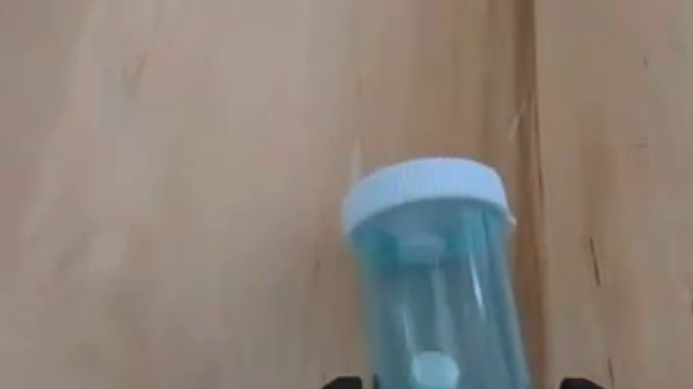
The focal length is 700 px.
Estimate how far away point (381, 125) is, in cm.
13.6
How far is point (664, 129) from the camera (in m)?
0.14
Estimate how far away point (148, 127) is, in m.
0.13
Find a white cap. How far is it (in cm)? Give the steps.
Location: (424, 180)
Edges: (345, 199), (502, 187)
Span in the image = √((502 − 345)² + (199 − 187)²) = 157 px
True span ≈ 2.4 cm
Distance = focal length × true span ÷ span in the image = 700 × 2.4 ÷ 157 = 10.7 cm
